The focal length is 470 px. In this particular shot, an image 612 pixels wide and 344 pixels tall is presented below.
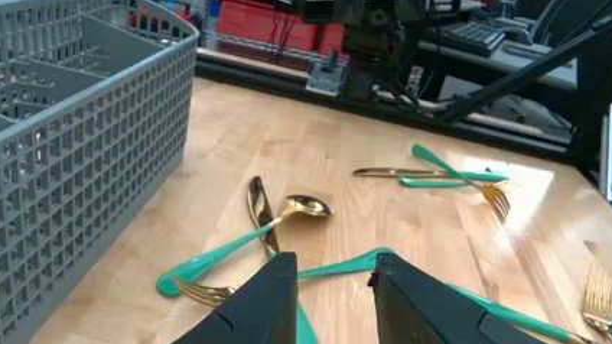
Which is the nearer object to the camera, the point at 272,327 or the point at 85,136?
the point at 272,327

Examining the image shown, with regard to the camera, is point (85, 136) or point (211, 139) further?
point (211, 139)

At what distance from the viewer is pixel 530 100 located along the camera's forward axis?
0.835m

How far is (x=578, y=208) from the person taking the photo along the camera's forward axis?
597 millimetres

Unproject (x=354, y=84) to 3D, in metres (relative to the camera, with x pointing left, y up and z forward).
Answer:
(-0.075, 0.136, 0.742)

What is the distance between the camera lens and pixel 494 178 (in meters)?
0.624

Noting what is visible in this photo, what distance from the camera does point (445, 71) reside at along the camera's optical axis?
1.155 m

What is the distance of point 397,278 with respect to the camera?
3.57 inches

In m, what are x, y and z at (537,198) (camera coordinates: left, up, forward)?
(-0.296, -0.035, 0.599)

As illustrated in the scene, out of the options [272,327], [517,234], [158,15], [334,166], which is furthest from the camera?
[334,166]

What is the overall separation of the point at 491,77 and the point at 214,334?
1155mm

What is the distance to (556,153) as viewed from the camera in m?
0.747

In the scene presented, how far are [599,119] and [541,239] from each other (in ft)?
1.017

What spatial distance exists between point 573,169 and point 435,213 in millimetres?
357

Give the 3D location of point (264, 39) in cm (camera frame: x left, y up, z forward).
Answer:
(22.5, 71.6, 257.5)

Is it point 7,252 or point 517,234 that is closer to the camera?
point 7,252

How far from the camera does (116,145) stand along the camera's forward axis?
1.000ft

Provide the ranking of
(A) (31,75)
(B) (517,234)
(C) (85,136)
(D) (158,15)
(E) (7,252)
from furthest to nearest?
(B) (517,234), (D) (158,15), (A) (31,75), (C) (85,136), (E) (7,252)

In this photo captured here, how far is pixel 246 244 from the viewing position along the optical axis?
0.383 metres

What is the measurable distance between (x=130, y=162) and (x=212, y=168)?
0.521 feet

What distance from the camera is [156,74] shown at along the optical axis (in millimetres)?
339

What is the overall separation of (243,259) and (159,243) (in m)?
0.067

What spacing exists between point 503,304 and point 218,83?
527 millimetres
